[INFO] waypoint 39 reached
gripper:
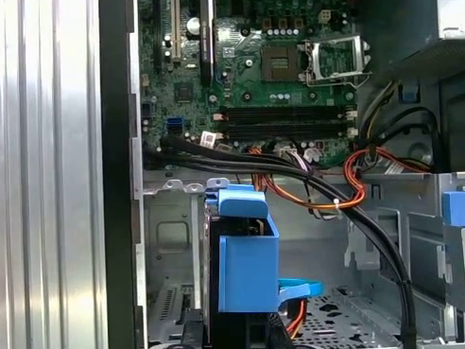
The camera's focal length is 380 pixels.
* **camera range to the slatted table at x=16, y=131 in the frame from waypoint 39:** 420 mm
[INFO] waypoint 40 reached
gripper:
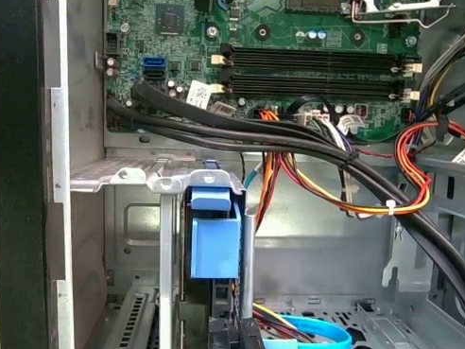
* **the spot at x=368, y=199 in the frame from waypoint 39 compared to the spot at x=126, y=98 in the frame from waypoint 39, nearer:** the spot at x=126, y=98 in the frame from waypoint 39
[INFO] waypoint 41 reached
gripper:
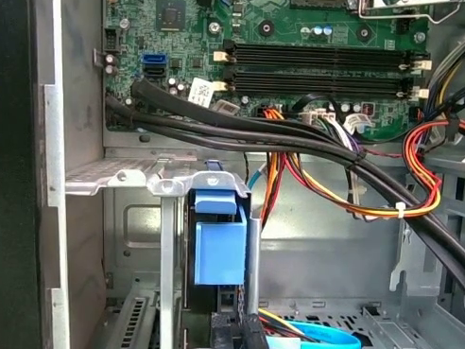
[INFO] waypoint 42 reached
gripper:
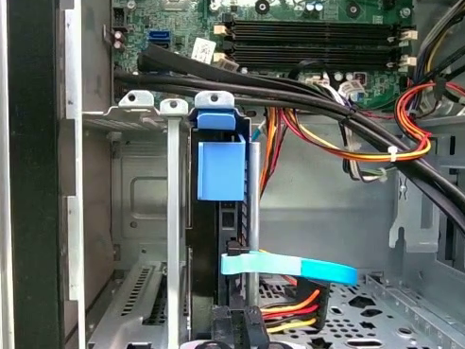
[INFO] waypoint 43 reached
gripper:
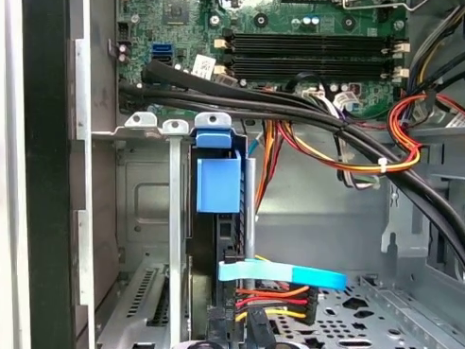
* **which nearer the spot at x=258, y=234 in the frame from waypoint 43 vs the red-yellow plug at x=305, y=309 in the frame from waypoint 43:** the red-yellow plug at x=305, y=309 in the frame from waypoint 43
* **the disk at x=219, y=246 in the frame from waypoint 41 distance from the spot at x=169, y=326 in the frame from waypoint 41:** 43 mm
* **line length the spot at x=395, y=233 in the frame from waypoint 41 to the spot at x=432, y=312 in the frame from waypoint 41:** 70 mm
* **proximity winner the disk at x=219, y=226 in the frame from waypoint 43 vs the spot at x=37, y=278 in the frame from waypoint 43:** the spot at x=37, y=278 in the frame from waypoint 43
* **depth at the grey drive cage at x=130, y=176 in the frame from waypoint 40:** 155 mm
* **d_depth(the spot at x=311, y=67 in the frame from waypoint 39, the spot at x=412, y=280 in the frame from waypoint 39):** 92 mm
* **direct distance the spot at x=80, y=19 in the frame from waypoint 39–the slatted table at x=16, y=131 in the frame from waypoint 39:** 152 mm
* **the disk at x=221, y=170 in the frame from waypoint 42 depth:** 167 mm
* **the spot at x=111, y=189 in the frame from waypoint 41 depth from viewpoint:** 298 mm
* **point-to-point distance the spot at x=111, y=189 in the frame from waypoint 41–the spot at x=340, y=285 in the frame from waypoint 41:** 214 mm
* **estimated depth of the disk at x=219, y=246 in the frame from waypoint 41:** 155 mm
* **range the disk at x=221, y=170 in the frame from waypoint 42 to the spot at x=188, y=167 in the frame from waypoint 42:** 15 mm
